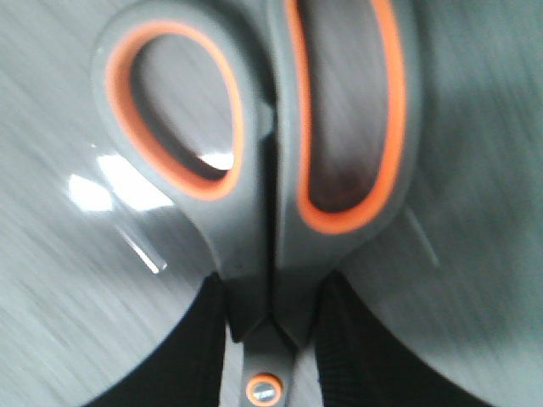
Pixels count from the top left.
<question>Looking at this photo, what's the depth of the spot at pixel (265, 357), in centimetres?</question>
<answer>11.7 centimetres</answer>
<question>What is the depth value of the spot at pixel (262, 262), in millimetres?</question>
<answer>106 millimetres</answer>
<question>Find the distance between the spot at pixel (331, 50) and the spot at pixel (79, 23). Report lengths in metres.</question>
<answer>0.066 metres</answer>
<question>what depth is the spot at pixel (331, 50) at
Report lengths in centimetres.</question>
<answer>10.5 centimetres</answer>
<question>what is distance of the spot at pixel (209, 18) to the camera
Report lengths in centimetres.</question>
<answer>8.9 centimetres</answer>
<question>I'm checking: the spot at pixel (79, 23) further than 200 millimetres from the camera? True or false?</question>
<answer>false</answer>
